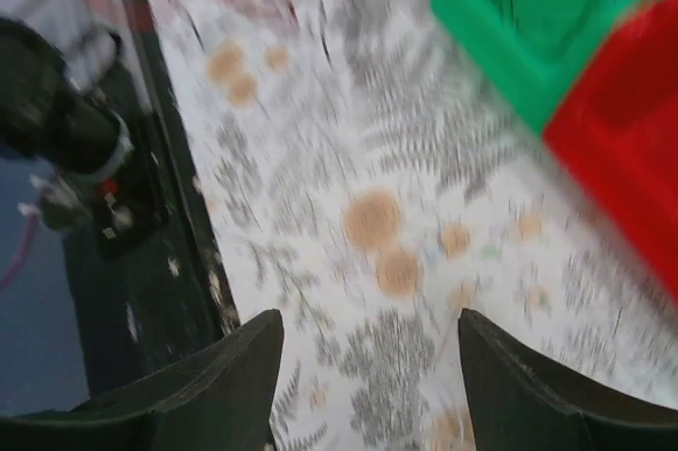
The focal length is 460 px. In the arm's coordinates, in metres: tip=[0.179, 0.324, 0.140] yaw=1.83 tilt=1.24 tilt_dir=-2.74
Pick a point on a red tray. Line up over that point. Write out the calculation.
Red tray: at (649, 128)
Where the gripper would land: (450, 364)
Error right in the image ≈ 0.117 m
Error up in the image ≈ 0.118 m
Image right, in the arm's axes = (cos(yaw), sin(yaw)) = (cos(1.83), sin(1.83)) = (-0.256, 0.967)
Image up, in the arm's axes = (-sin(yaw), cos(yaw)) = (-0.967, -0.256)
Move = error right · image right + error up · image up = 0.117 · (-0.256, 0.967) + 0.118 · (-0.967, -0.256) = (-0.144, 0.083) m
New position = tip + move = (0.179, 0.324) + (-0.144, 0.083) = (0.035, 0.407) m
Length of the move = √((-0.144)² + 0.083²) = 0.166 m
Lined up before moving (within 0.02 m)? 0.166 ≥ 0.02, so no
